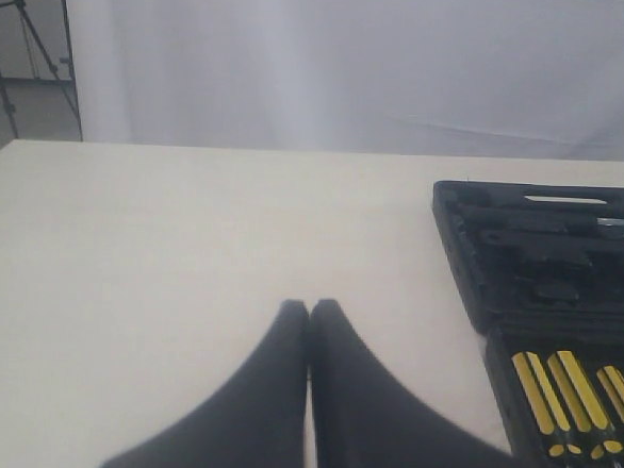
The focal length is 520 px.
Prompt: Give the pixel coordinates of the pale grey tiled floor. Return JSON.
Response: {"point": null}

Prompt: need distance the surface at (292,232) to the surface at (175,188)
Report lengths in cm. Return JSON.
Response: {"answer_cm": 15.1}

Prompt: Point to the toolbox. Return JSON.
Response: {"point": [464, 253]}

